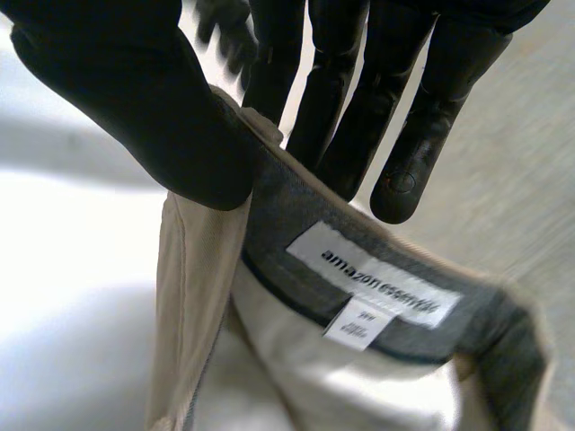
Which sits in front relative to the camera, the spot at (572, 211) or the spot at (437, 172)?
the spot at (572, 211)
Of the spot at (407, 231) and the spot at (564, 288), which is a longer way from the camera?
the spot at (407, 231)
For this image, is the spot at (472, 161) less than 320 millimetres away from the camera? Yes or no?
no
The spot at (472, 161) from the spot at (572, 211), distance, in mm?
170 millimetres
Where along the depth axis is the spot at (521, 162), counting from the camera, in mm?
591 millimetres
distance from camera to the spot at (472, 130), in mm?
643 millimetres
